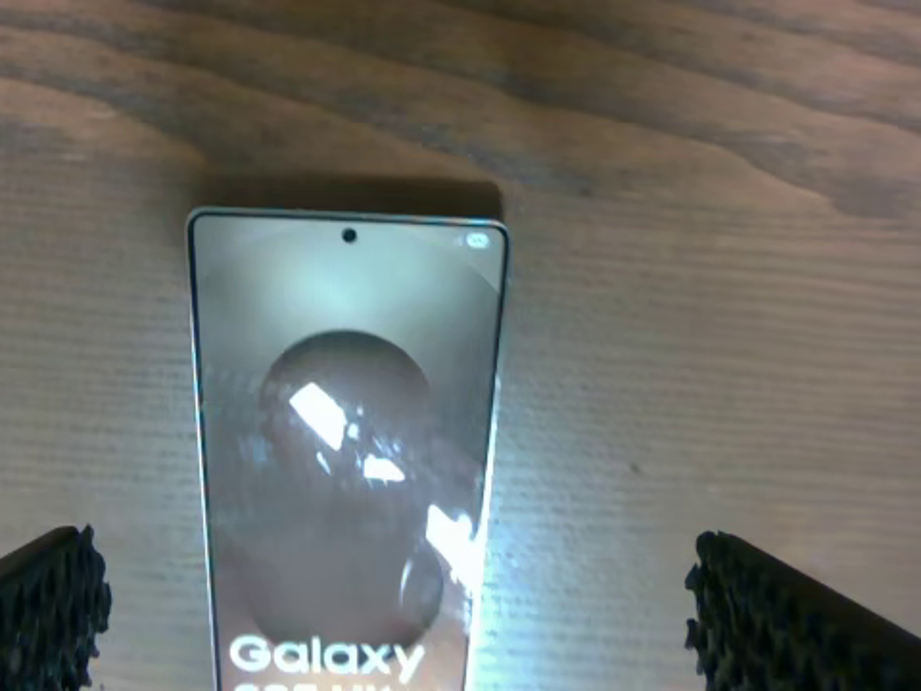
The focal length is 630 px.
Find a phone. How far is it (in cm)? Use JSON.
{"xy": [350, 300], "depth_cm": 15.2}
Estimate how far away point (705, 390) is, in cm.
17.7
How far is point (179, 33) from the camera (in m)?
0.14
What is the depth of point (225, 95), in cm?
14.7
